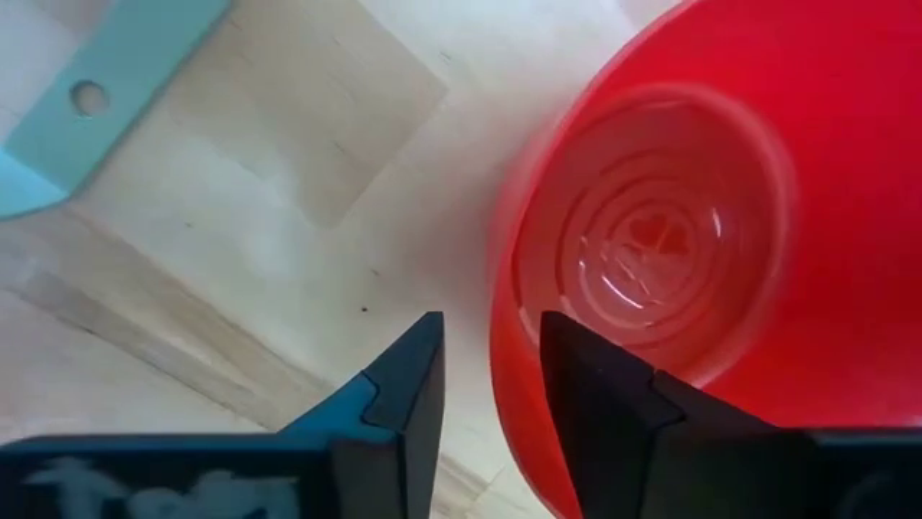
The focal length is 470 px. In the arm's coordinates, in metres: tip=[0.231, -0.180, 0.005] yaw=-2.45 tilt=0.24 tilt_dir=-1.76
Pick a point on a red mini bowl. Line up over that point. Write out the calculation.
Red mini bowl: at (709, 216)
Where the gripper would land: (482, 310)
Error right in the image ≈ 0.064 m
Error up in the image ≈ 0.025 m
Image right, in the arm's axes = (cos(yaw), sin(yaw)) = (cos(-2.45), sin(-2.45)) = (-0.770, -0.638)
Image up, in the arm's axes = (-sin(yaw), cos(yaw)) = (0.638, -0.770)
Move = error right × image right + error up × image up = 0.064 × (-0.770, -0.638) + 0.025 × (0.638, -0.770) = (-0.033, -0.060) m
New position = tip + move = (0.231, -0.180) + (-0.033, -0.060) = (0.198, -0.240) m
Distance to move = √((-0.033)² + (-0.060)²) = 0.068 m
Lined up before the move (within 0.02 m)? 0.068 ≥ 0.02, so no
